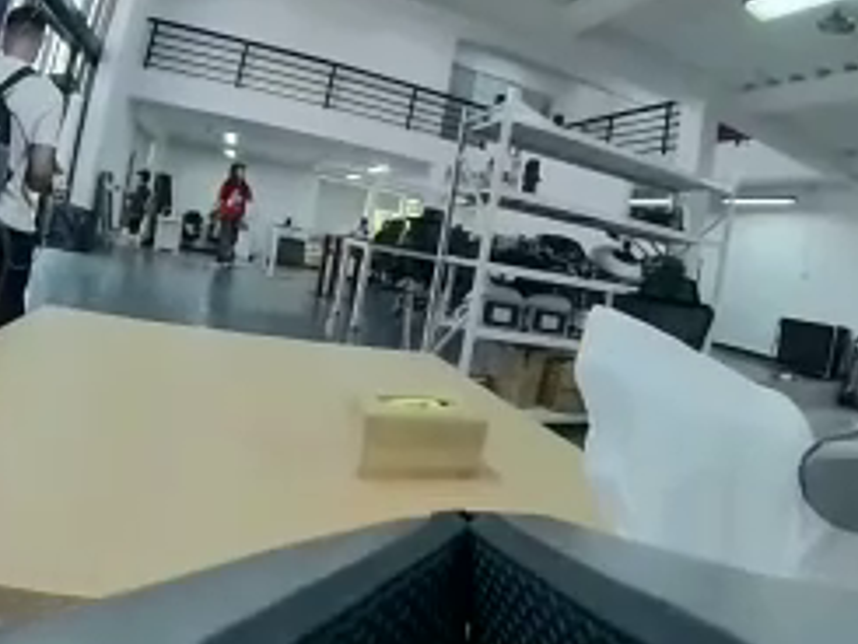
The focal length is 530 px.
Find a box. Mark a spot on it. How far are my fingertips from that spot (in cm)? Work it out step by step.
Where the fingertips would meet: pixel (503, 508), depth ~ 11.0 cm
Box: pixel (414, 435), depth ~ 62.0 cm
Forward = object depth - fingertip depth = 62.0 - 11.0 = 51.0 cm
Right of the fingertips ~ -7.1 cm
Down from the fingertips ~ 15.2 cm
Distance = sqrt(forward**2 + right**2 + down**2) = sqrt(51.0**2 + (-7.1)**2 + 15.2**2) = 53.7 cm
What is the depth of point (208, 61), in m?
4.593
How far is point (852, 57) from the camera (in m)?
3.084
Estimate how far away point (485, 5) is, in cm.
317.6
